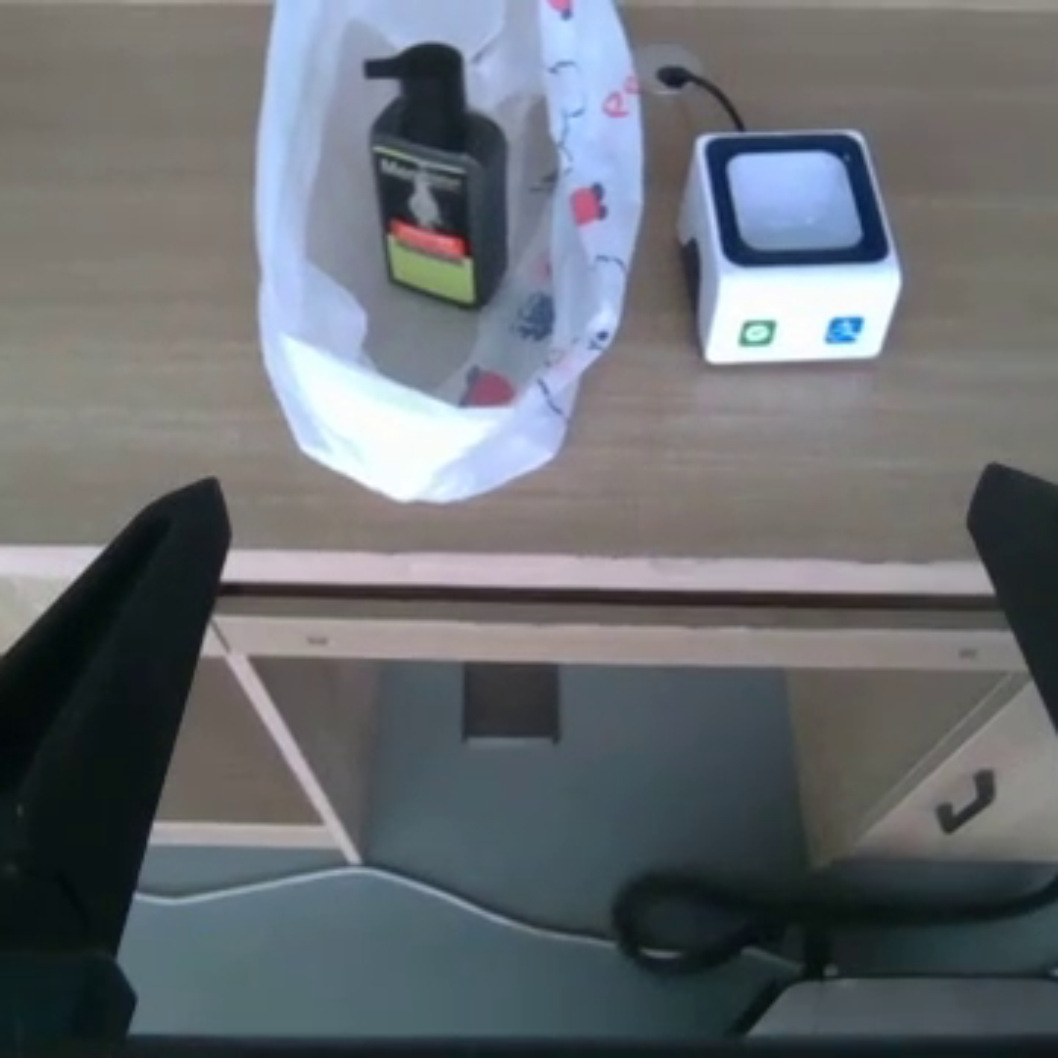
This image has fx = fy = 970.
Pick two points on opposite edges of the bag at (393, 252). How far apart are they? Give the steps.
True size ≈ 17.2 cm
Edges: (257, 252), (633, 252)
Size in pixels = 633 - 257 = 376 px
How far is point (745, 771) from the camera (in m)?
1.108
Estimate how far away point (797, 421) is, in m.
0.484
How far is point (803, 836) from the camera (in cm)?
106.9
